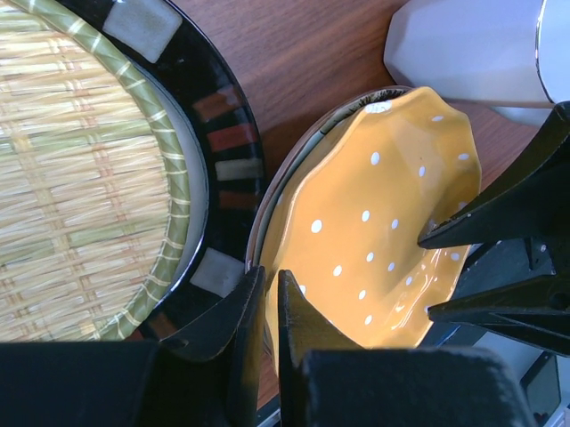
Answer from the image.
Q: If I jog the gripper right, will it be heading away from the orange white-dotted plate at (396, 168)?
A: No
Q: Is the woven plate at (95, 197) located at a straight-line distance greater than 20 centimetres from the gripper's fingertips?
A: No
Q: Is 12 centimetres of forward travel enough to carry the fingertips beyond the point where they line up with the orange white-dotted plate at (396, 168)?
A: Yes
